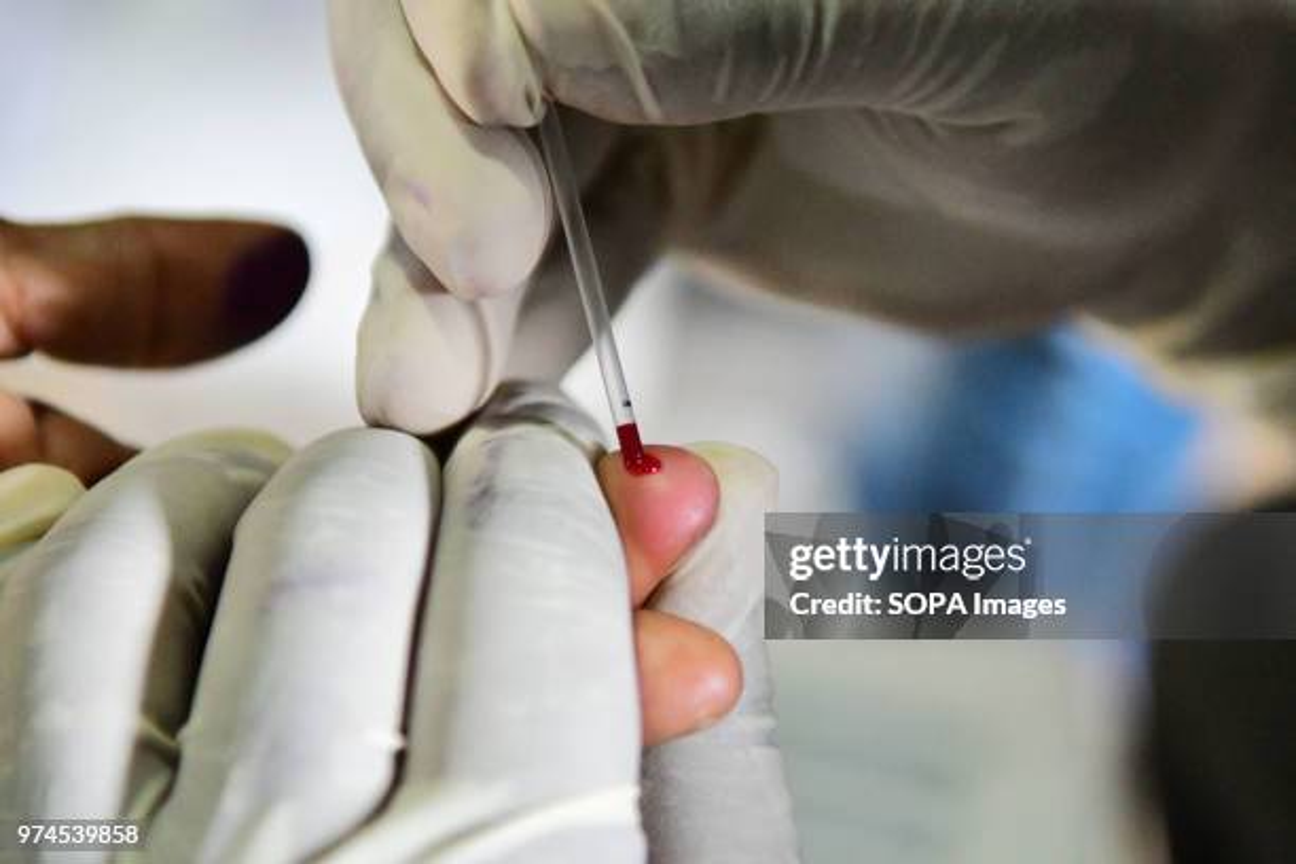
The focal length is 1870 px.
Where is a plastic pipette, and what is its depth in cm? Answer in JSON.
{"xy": [591, 291], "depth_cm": 22.3}
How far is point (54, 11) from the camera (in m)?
0.23
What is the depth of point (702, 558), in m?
0.22
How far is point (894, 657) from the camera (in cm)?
22.4
